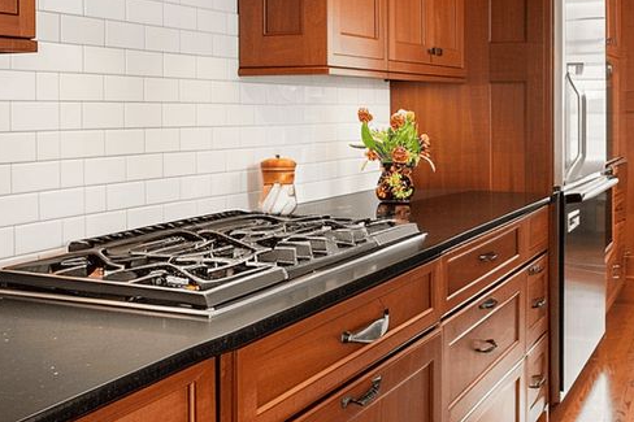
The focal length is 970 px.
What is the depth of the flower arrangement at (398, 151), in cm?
335.5
